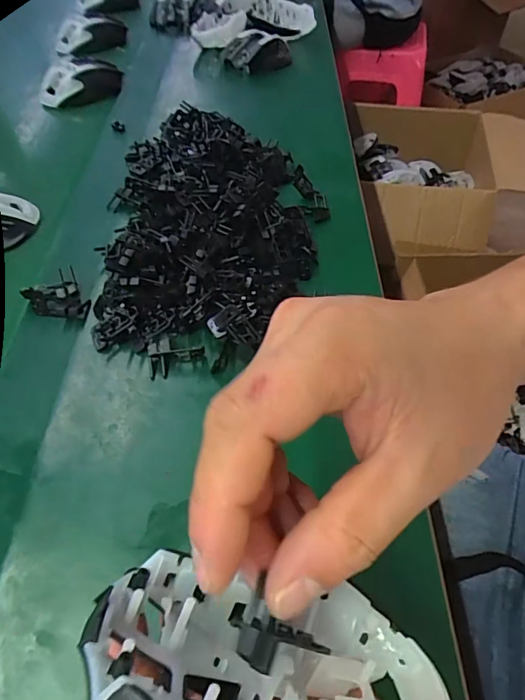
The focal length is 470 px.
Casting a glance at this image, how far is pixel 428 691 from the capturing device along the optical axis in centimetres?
16.0

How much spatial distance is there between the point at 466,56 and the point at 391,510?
216.7 cm

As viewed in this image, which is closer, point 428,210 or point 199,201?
point 199,201

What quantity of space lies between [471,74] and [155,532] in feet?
6.641

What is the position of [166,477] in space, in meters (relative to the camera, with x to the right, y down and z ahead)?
(-0.062, 0.082, 0.304)

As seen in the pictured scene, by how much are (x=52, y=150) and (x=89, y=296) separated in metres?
0.376

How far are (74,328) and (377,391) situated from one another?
28.9 centimetres

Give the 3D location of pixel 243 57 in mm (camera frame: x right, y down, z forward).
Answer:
(-26, -401, 649)

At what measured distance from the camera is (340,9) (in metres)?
1.210

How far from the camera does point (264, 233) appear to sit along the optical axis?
17.32 inches

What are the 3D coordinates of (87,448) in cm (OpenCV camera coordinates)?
(-11.6, 6.5, 31.3)

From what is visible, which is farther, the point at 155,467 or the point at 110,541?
the point at 155,467

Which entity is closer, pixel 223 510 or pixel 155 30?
pixel 223 510

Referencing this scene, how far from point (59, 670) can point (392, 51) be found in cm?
152.4

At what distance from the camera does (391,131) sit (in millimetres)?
1209

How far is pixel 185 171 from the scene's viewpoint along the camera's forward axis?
48.1cm

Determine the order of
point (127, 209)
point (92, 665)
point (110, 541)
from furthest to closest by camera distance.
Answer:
1. point (127, 209)
2. point (110, 541)
3. point (92, 665)

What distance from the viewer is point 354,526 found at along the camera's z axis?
0.149 m

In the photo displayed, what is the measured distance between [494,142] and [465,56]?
0.832m

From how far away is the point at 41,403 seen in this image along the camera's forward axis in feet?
1.075

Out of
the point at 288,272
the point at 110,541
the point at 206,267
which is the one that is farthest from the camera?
the point at 288,272

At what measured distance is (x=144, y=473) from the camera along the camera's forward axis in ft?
1.002

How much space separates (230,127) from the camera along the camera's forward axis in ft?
1.678
